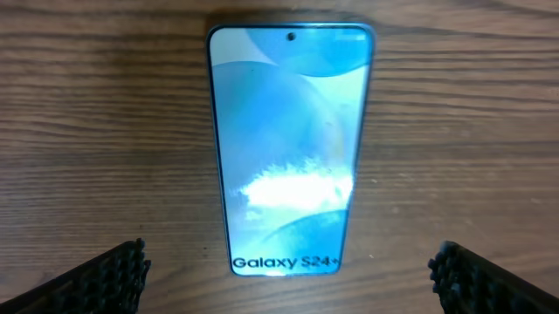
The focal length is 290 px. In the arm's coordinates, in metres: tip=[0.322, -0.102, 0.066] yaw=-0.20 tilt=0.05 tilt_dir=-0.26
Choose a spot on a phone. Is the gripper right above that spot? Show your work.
Phone: at (290, 69)
Spot straight below the gripper: (273, 169)
Offset right in the image ≈ 0.008 m
Offset up in the image ≈ 0.052 m
Image right, in the arm's axes = (cos(yaw), sin(yaw)) = (cos(-0.20), sin(-0.20)) = (0.980, -0.199)
Image up, in the arm's axes = (-sin(yaw), cos(yaw)) = (0.199, 0.980)
Move = offset right × image right + offset up × image up = 0.008 × (0.980, -0.199) + 0.052 × (0.199, 0.980) = (0.018, 0.049) m
Target = tip + move = (0.322, -0.102) + (0.018, 0.049) = (0.340, -0.053) m
Distance to move = √(0.018² + 0.049²) = 0.052 m
Lined up (within 0.02 m)? 0.052 ≥ 0.02, so no
